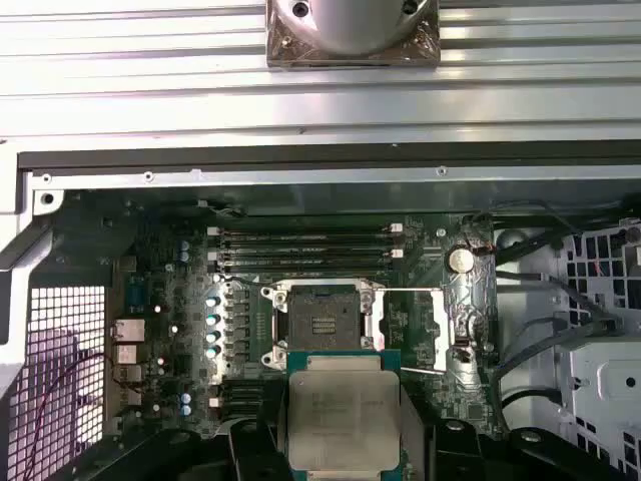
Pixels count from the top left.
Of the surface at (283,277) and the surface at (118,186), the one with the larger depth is the surface at (283,277).
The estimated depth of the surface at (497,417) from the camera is 31.3cm.
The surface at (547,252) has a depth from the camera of 34.5cm.
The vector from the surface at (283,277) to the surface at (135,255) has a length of 12.0cm.
